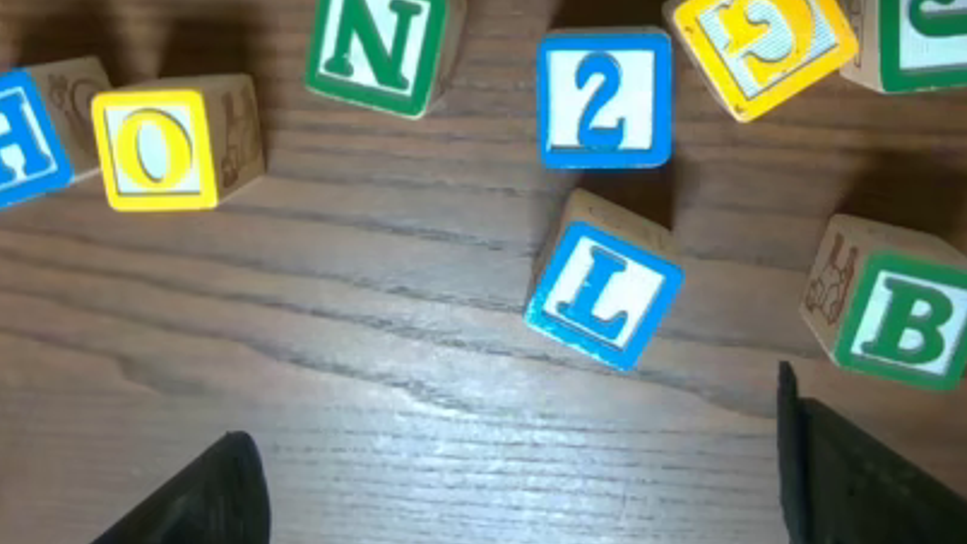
Q1. If the image's left-right axis were kept as is, which side of the green-faced block located at (388, 32) would the yellow block located at (152, 121) be on: right or left?
(A) left
(B) right
A1. A

Q2. For a vector drawn from the green-faced block located at (388, 32) to the yellow block located at (152, 121) in image coordinates, does its horizontal component point right or left?
(A) left
(B) right
A2. A

